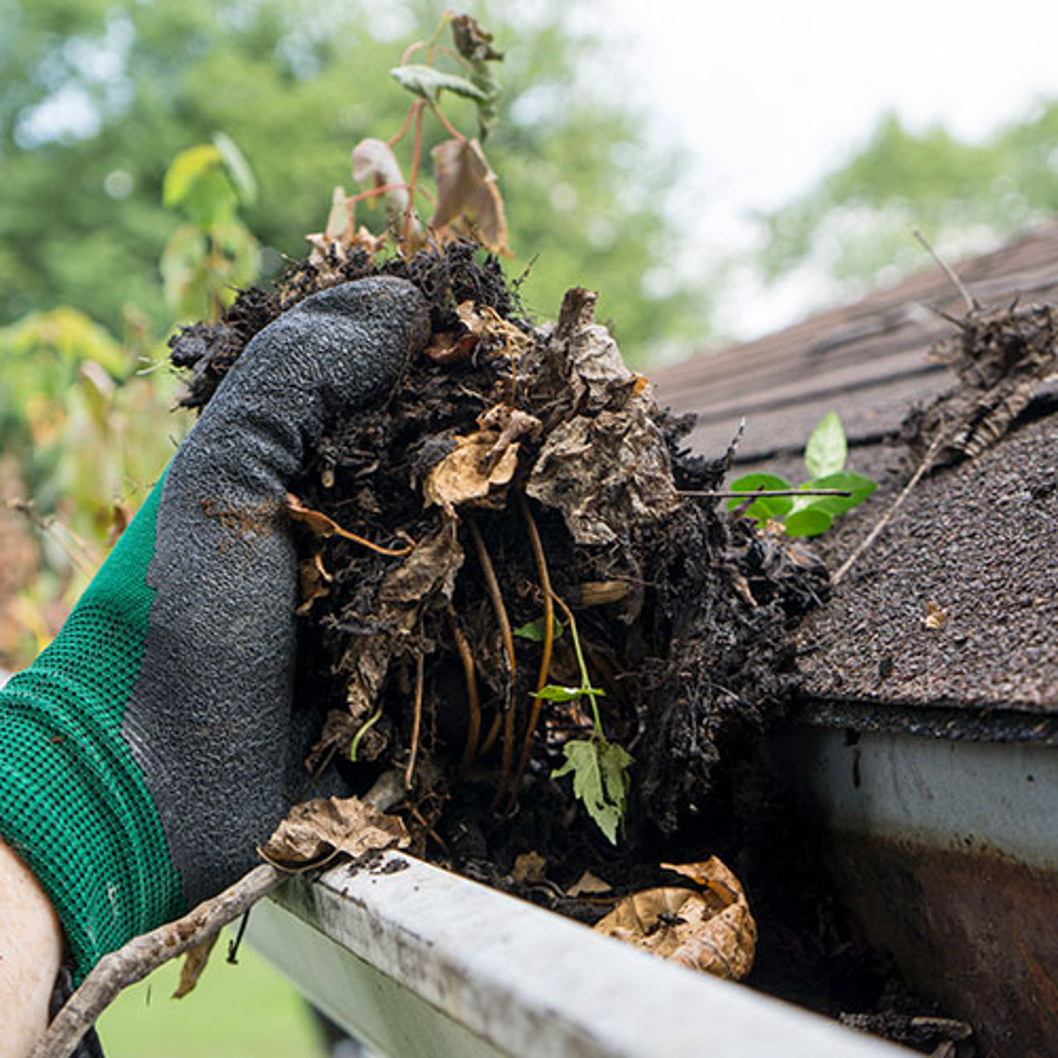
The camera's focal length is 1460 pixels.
Looking at this photo, is the curled dry leaf at 690,921 farther from the camera than the green weed sprout at 822,477? no
what is distance of the small green seedling at 591,752 to the camera approx. 19 in
distance from camera to the point at 722,640? approx. 19 in
Say how far the curled dry leaf at 690,921 is from the dead leaves at 602,436. approx. 6 in
